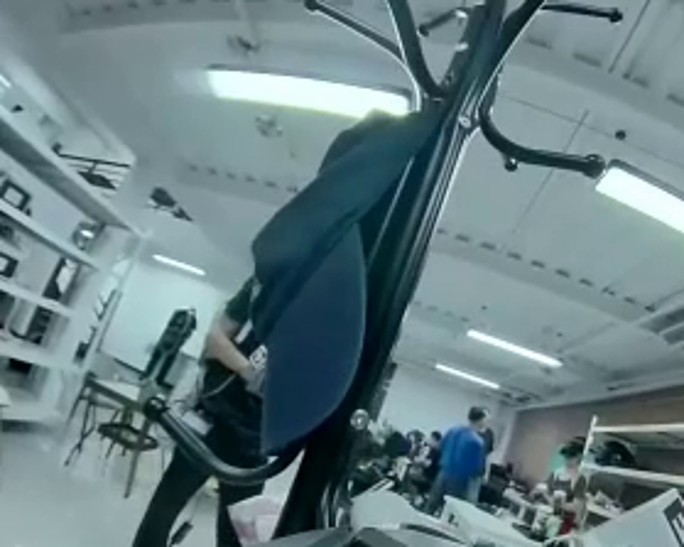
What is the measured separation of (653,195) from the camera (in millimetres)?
1425

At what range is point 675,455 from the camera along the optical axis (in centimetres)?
251.5

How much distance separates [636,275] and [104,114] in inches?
187.45

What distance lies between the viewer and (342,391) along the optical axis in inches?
7.03

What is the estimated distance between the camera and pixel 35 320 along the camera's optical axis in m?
3.76

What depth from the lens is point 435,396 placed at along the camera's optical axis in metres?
4.48

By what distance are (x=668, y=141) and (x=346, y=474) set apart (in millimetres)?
2041

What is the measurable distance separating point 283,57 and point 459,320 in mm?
3216

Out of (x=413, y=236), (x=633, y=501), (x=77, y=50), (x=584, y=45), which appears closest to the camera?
(x=413, y=236)

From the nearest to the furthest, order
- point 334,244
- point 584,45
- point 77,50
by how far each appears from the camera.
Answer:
point 334,244 < point 584,45 < point 77,50

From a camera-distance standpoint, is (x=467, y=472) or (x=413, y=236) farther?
(x=467, y=472)

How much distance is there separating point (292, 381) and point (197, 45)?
102.05 inches

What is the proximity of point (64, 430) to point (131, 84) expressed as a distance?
2.82 metres

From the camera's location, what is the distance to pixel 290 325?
21.7cm

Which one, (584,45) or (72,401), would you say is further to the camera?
(72,401)

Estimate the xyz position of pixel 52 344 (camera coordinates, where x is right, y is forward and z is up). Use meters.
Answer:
(-2.392, 2.579, -0.497)

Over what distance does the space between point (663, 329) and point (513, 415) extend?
231.2 centimetres

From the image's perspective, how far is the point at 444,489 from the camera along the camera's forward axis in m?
3.61

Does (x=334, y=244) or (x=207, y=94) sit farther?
(x=207, y=94)

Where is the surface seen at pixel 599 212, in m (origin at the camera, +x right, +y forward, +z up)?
(1.681, 2.176, 0.460)

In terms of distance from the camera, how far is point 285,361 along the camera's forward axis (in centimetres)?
21.0

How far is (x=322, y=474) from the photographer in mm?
204

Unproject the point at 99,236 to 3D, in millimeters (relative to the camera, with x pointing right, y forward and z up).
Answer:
(-2147, 3013, 390)
